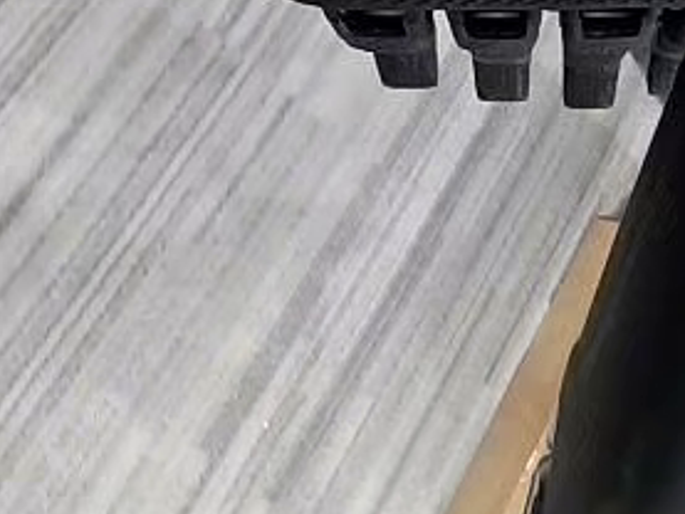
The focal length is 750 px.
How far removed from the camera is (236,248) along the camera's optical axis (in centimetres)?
78.2

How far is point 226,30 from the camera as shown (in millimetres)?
715

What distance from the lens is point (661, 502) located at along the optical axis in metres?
0.073

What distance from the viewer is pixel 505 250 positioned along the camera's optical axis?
1006 mm

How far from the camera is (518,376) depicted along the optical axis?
1.024 metres

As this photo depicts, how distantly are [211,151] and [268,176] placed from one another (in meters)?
0.062

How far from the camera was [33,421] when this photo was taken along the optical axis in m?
0.725

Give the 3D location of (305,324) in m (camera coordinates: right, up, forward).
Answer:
(-0.034, -0.070, 0.854)

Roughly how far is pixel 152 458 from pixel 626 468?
762mm

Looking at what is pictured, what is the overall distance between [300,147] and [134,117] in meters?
0.158

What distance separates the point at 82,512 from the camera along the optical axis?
0.772 metres

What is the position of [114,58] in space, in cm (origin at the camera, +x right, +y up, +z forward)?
(-18.1, 16.7, 67.5)

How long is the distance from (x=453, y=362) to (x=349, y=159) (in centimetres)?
33.2

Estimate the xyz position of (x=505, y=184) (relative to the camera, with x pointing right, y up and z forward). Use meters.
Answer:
(0.210, 0.093, 0.969)

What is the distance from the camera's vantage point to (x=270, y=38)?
739 mm

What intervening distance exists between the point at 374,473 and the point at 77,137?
20.73 inches

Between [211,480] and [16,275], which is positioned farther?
[211,480]

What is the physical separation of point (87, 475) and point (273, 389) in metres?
0.174

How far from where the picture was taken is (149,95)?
2.297 feet

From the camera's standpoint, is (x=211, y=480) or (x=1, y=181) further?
(x=211, y=480)
